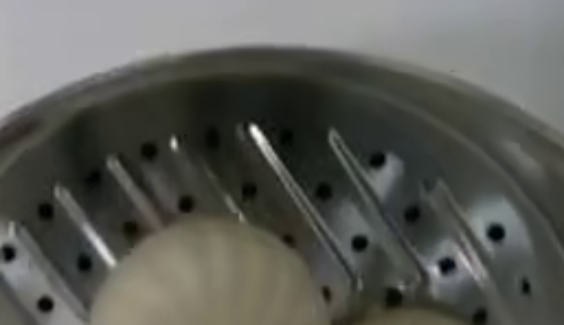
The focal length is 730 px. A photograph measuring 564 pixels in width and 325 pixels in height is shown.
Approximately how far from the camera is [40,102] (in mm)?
196

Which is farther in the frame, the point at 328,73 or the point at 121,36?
the point at 121,36

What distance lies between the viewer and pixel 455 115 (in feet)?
0.858

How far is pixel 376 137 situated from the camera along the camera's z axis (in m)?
0.277

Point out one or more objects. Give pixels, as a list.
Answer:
- steamed baozi [207,319]

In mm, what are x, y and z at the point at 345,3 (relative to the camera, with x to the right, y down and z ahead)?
(34, -90, 428)

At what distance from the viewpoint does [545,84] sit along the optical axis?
0.448 meters

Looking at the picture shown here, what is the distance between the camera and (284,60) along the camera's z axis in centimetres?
20.2

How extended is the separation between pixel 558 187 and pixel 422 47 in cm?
20.9

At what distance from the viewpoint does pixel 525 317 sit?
29.2 centimetres

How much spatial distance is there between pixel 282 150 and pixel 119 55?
0.578ft

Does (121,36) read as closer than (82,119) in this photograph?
No

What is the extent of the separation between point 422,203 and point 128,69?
134 mm

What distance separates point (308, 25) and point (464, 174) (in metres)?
0.174

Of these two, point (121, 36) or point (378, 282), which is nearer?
point (378, 282)

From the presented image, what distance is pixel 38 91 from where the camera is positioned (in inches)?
16.09

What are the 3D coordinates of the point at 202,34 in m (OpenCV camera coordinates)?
(-0.047, -0.073, 0.418)

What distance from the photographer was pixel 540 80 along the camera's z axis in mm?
447
